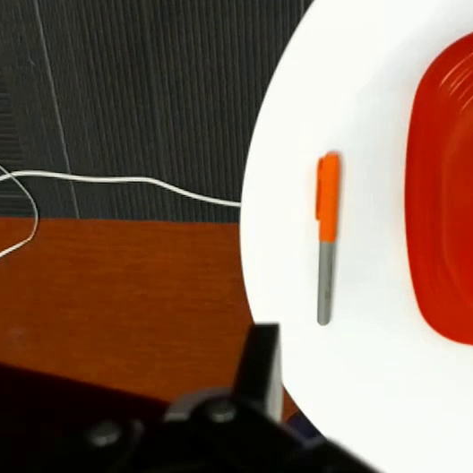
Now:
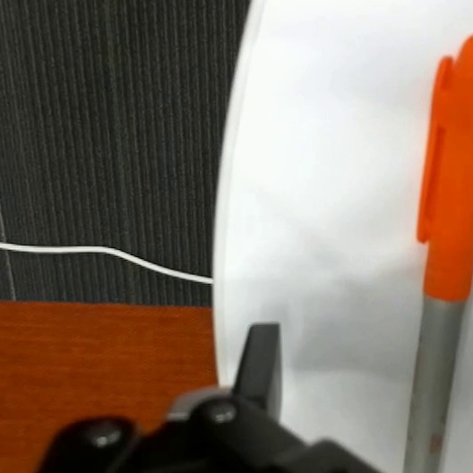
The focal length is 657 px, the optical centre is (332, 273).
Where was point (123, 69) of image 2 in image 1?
[156, 40]
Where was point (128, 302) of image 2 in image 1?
[166, 219]
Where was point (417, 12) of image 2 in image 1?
[307, 138]
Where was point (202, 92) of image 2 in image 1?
[218, 58]
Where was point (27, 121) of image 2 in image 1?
[84, 80]
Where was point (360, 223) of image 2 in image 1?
[292, 210]
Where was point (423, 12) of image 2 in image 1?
[309, 138]
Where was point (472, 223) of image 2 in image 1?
[332, 211]
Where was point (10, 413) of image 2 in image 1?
[77, 304]
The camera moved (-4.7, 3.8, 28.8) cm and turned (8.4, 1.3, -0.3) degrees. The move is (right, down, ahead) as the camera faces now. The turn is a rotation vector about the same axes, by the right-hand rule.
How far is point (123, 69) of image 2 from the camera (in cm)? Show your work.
Same point in image 1: (156, 40)
Lens distortion: small
With the camera's turn undone = (156, 40) rotated by (-8.4, -1.3, 0.3) degrees = (148, 142)
Parallax in y = 142 - 69 = 73 px
Pixels from centre = 142 - 273 = -131 px
Depth = (focal length * move down - pixels from centre * move ahead) / parallax = (657 * 3.8 - (-131) * 28.8) / 73 = (2496.6 - (-3772.8)) / 73 = 6269.4 / 73 = 85.9 cm
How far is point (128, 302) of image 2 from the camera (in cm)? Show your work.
Same point in image 1: (166, 219)
Lens distortion: small
With the camera's turn undone = (166, 219) rotated by (-8.4, -1.3, 0.3) degrees = (150, 315)
Parallax in x = 150 - 128 = 22 px
Pixels from centre = 150 - 332 = -182 px
Depth = (focal length * move right - pixels from centre * move ahead) / parallax = (657 * (-4.7) - (-182) * 28.8) / 22 = (-3087.9 - (-5241.6)) / 22 = 2153.7 / 22 = 97.9 cm
